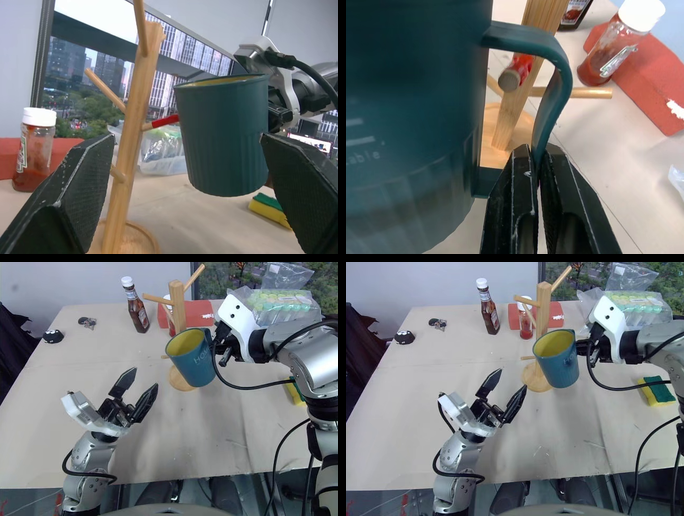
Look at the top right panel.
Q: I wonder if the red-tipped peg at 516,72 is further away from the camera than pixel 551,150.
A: Yes.
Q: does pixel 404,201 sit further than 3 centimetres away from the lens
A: Yes.
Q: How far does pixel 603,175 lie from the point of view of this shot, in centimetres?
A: ~29.2 centimetres.
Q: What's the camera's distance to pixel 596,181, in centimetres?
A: ~28.5 centimetres.
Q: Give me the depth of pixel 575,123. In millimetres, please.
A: ~323 millimetres.
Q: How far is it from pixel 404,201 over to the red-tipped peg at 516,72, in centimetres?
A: ~7.9 centimetres.
